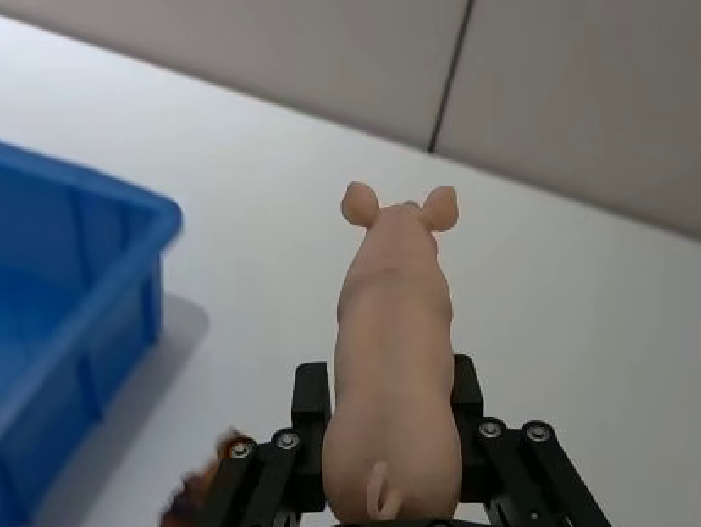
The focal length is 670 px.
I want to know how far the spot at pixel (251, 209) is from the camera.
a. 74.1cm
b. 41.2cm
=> b. 41.2cm
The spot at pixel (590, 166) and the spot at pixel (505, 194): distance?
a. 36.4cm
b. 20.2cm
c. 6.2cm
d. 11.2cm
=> c. 6.2cm
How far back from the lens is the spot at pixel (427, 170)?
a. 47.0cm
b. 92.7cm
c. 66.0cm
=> a. 47.0cm
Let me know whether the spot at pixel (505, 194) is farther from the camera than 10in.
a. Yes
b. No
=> a. Yes
